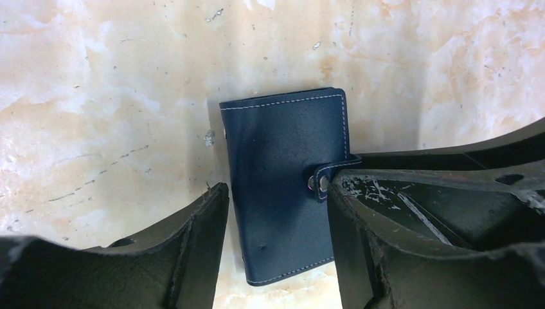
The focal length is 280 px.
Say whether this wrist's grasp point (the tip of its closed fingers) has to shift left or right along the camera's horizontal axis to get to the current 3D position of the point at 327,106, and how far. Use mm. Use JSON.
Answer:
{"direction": "right", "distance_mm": 29}

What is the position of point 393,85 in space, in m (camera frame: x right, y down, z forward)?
(0.083, -0.049, 0.197)

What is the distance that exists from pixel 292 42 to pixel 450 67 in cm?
13.9

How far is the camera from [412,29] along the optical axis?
0.647ft

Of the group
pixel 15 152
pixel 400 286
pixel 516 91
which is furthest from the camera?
pixel 516 91

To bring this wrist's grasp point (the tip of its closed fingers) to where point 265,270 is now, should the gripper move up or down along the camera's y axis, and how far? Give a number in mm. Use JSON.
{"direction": "down", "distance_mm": 48}

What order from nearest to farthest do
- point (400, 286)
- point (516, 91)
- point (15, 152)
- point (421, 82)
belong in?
point (400, 286)
point (15, 152)
point (421, 82)
point (516, 91)

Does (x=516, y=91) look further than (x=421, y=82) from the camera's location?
Yes

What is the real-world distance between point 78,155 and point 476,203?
18.5cm

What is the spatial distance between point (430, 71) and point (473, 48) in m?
0.053

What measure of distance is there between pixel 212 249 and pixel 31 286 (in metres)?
0.080

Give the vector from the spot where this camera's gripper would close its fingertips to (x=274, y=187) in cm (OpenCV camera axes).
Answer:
(-0.1, -0.1, 0.4)

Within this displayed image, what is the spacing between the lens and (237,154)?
0.144 meters

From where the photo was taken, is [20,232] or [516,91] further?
[516,91]

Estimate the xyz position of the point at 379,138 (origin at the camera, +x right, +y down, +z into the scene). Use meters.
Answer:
(0.073, -0.011, 0.197)

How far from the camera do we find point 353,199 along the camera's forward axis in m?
0.118

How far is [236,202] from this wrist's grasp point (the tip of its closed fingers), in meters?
0.023

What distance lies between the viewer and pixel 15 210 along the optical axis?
0.400ft

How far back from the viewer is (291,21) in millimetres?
161

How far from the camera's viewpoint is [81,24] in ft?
0.403

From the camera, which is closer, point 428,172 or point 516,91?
point 428,172

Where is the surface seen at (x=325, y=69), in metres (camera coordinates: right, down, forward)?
(0.031, -0.053, 0.174)

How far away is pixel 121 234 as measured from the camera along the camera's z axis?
0.140 metres

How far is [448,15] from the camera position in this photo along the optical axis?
0.687 feet

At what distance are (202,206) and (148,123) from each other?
59 mm

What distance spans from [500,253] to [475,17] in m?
0.256

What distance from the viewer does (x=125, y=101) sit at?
13.3 centimetres
